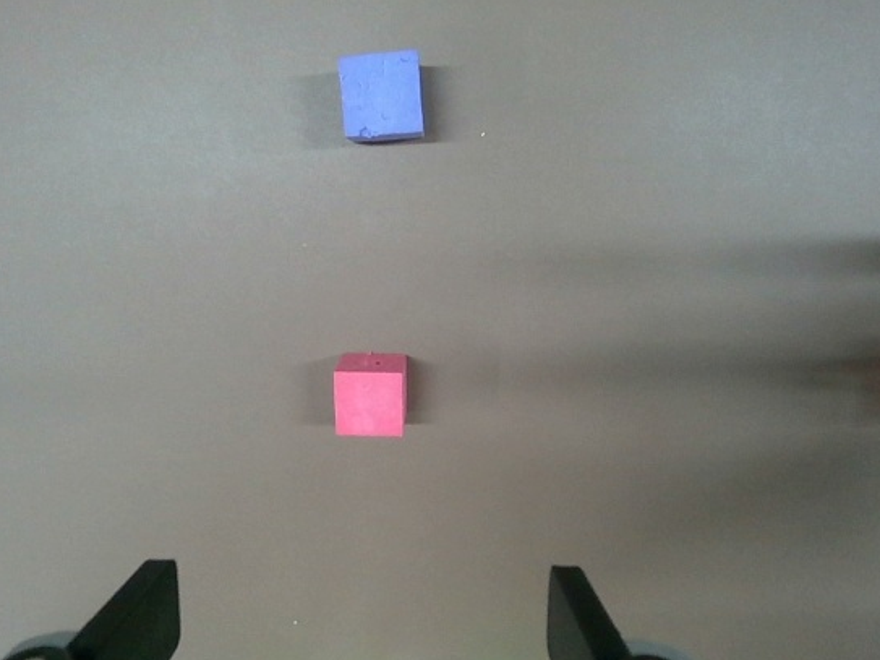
fingertip distance (the pink-red cube at pixel (368,380)) (centimetres)	37.8
distance from camera to the purple-blue cube at pixel (383,109) (centimetres)	47.9
